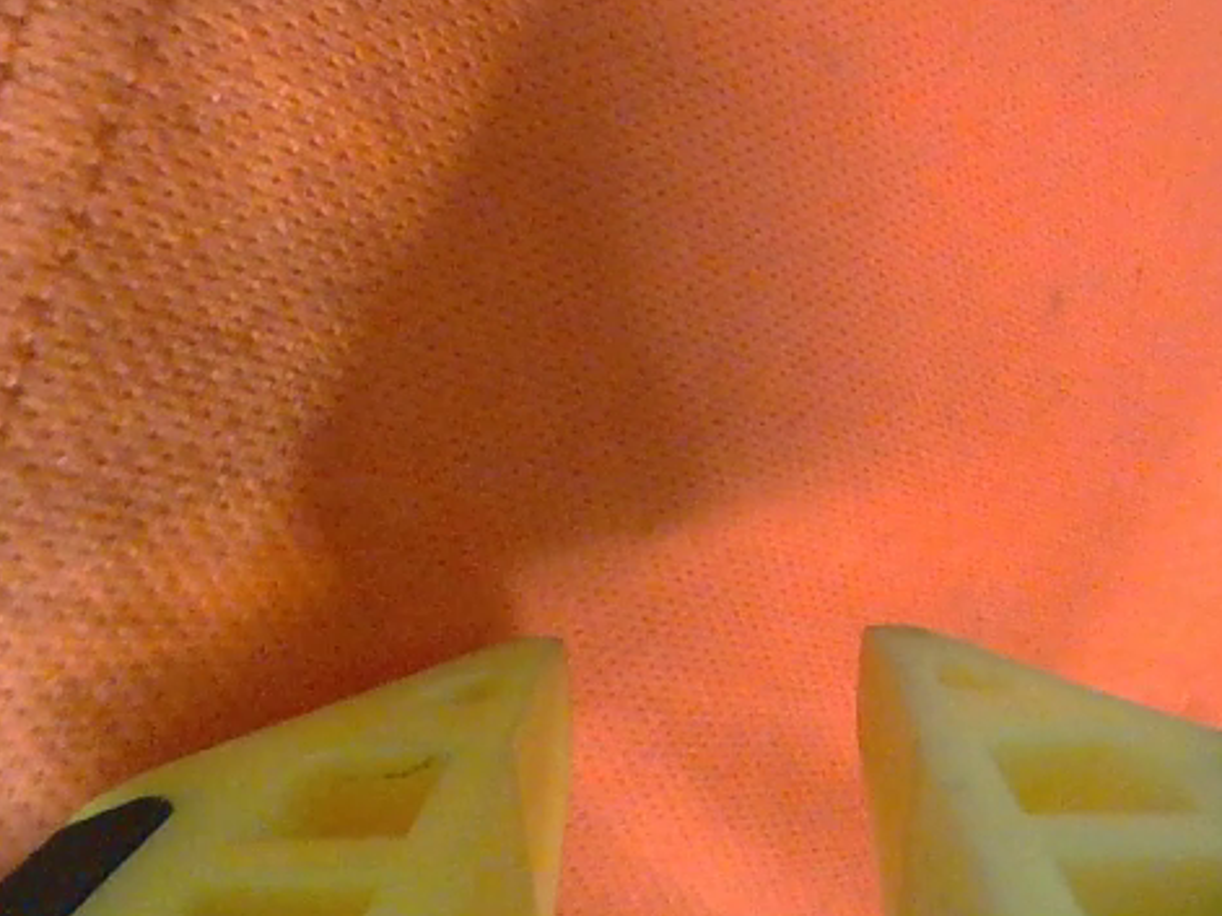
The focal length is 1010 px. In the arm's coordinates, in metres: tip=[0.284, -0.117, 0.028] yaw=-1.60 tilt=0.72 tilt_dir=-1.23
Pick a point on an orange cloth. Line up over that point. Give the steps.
Orange cloth: at (701, 182)
Going straight down, the gripper lands at: (622, 619)
Offset right in the picture ≈ 0.010 m
Offset up in the picture ≈ 0.044 m
Picture right, in the arm's axes = (cos(yaw), sin(yaw)) = (cos(-1.60), sin(-1.60)) = (-0.029, -1.000)
Picture up, in the arm's axes = (-sin(yaw), cos(yaw)) = (1.000, -0.029)
Move = offset right * picture right + offset up * picture up = 0.010 * (-0.029, -1.000) + 0.044 * (1.000, -0.029) = (0.044, -0.011) m
New position = tip + move = (0.284, -0.117) + (0.044, -0.011) = (0.328, -0.128) m
Distance to move = sqrt(0.044^2 + (-0.011)^2) = 0.045 m
Lined up to begin with (within 0.02 m)? 0.045 >= 0.02, so no
